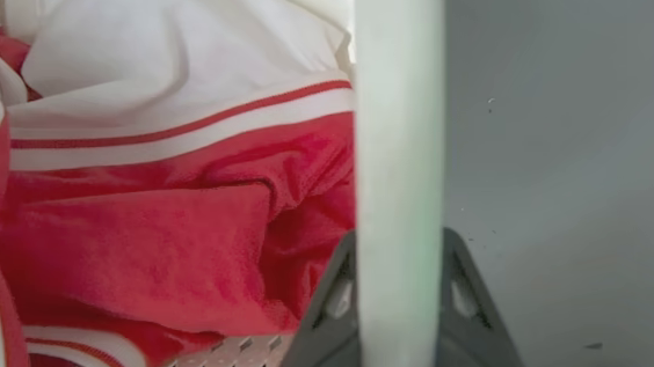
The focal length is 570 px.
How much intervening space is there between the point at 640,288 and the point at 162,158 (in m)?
0.36

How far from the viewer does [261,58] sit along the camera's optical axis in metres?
0.23

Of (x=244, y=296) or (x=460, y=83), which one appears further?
(x=460, y=83)

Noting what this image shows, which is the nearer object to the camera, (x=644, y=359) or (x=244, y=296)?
(x=244, y=296)

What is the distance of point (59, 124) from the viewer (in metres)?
0.23

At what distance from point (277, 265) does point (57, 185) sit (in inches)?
3.26

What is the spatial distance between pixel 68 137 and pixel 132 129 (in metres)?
0.02

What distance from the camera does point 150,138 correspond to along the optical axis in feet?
0.76

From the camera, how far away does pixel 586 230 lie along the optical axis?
1.336 feet

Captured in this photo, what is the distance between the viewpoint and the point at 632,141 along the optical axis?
0.38 m

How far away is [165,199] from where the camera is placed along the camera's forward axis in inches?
8.27

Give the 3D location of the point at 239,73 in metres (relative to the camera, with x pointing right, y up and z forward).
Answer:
(-0.034, 0.043, 0.234)

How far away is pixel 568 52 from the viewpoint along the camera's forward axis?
0.38 m

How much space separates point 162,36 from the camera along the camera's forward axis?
0.769ft

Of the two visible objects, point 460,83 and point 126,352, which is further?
point 460,83

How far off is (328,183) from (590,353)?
0.32m

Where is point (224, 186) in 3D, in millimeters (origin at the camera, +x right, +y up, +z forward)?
(-37, -2, 216)

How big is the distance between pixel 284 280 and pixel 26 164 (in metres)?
0.10

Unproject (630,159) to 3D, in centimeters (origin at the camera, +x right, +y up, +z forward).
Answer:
(21.1, 1.7, 38.2)

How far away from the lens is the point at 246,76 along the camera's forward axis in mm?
234

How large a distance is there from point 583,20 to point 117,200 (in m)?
0.31
